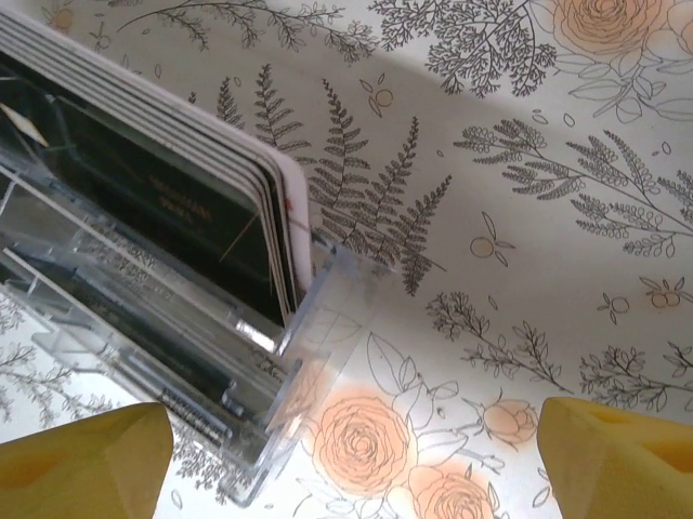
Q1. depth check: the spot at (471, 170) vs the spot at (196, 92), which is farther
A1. spot at (196, 92)

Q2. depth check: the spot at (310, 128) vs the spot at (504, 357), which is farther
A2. spot at (310, 128)

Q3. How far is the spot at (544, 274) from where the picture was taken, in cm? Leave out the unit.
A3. 15.7

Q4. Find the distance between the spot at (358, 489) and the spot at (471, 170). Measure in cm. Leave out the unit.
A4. 13.3

